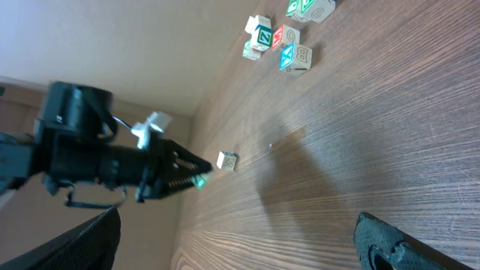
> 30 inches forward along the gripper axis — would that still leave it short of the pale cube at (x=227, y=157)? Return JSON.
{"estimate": false}
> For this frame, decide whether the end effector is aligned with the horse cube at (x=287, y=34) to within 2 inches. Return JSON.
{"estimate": false}
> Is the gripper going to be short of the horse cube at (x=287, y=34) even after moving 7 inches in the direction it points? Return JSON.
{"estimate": true}
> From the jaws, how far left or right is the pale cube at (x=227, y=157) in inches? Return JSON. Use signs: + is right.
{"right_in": -0.9}
